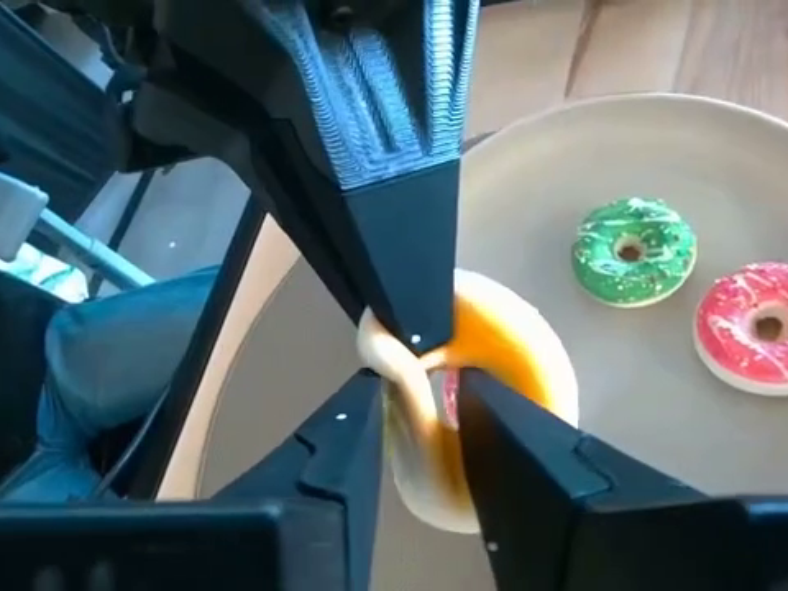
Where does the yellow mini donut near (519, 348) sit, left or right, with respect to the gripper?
Right, judging by the image.
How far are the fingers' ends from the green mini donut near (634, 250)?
The gap is 6.5 inches.
